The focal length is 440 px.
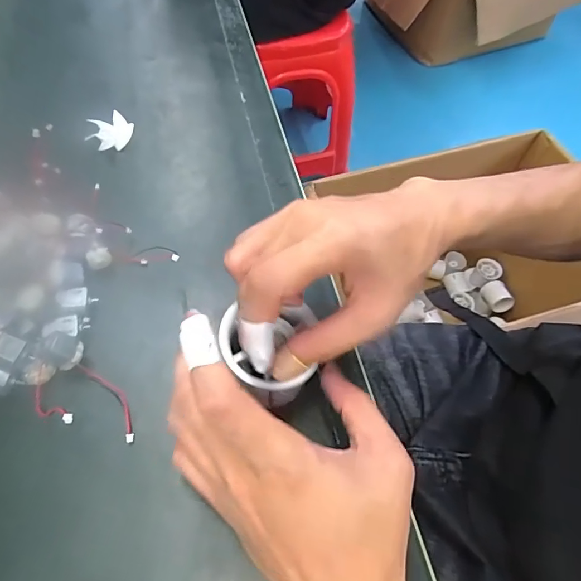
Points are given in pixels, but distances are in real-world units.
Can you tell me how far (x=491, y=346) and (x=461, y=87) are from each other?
1660 millimetres

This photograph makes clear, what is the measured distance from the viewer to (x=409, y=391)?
1.428 feet

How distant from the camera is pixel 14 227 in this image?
12.15 inches

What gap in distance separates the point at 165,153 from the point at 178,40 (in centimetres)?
18.5

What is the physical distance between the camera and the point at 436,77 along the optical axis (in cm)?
172.9

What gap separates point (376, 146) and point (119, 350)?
167.9 centimetres

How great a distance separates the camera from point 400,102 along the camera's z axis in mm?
1750

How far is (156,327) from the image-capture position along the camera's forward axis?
0.306 meters

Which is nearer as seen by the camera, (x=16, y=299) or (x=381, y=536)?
(x=381, y=536)

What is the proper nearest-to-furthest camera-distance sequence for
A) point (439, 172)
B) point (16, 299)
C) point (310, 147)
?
point (16, 299) < point (439, 172) < point (310, 147)

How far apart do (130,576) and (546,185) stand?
346 millimetres

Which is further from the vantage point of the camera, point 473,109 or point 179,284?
point 473,109

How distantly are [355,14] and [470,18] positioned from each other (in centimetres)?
43.5

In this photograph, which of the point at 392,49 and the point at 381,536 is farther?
the point at 392,49

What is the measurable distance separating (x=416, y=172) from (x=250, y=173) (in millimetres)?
559

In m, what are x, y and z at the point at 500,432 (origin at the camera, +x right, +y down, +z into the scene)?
(0.175, 0.117, 0.408)

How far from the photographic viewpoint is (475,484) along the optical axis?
416mm

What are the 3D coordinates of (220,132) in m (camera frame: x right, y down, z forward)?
(-0.066, -0.149, 0.397)

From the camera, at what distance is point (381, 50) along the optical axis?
1672 millimetres

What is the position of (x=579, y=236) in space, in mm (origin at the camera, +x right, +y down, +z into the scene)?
(196, -39, 321)

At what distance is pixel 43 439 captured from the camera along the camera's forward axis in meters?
0.257

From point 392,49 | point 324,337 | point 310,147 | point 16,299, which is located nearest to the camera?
point 324,337

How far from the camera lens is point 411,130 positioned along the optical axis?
179.3 cm
